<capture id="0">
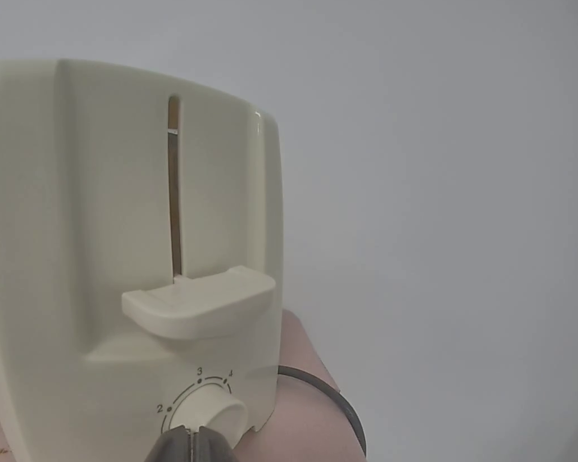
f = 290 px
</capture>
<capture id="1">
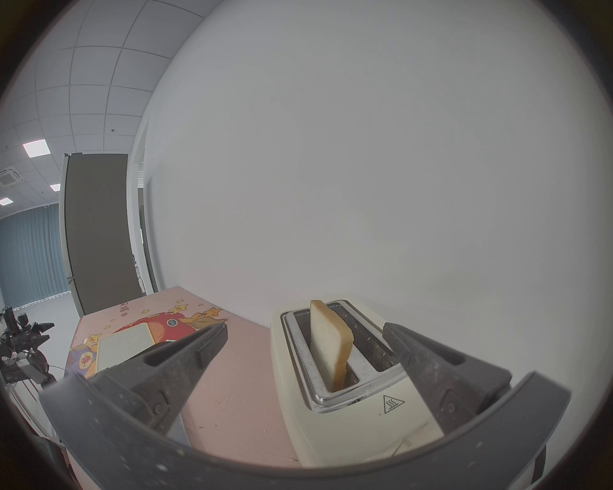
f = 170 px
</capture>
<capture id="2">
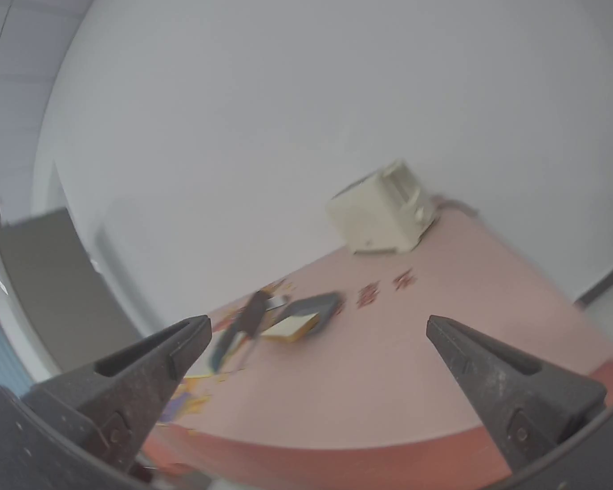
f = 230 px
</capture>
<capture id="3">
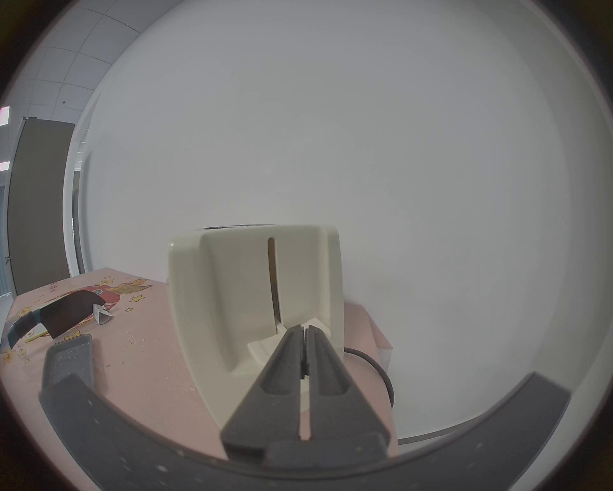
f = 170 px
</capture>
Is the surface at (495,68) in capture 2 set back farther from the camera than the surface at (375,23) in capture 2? no
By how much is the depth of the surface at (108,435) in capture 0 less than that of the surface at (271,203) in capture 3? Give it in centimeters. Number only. 25.8
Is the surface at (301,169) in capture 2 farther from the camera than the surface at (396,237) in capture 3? yes
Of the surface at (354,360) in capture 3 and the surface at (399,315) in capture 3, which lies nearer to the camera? surface at (354,360) in capture 3
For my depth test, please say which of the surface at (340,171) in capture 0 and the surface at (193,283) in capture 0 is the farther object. surface at (340,171) in capture 0
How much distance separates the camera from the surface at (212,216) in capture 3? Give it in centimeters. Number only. 34.7
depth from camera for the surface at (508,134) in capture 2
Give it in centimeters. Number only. 32.6
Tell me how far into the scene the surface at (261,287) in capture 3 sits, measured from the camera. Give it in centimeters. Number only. 9.8
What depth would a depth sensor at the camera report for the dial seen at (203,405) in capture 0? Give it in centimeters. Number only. 8.6
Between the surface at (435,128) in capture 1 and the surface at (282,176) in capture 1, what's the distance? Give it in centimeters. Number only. 29.0
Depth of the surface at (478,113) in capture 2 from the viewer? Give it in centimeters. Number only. 34.2
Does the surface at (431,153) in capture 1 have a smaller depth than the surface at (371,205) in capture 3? yes
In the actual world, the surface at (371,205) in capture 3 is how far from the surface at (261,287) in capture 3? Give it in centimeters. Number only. 26.7
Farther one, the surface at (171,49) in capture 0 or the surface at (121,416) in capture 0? surface at (171,49) in capture 0
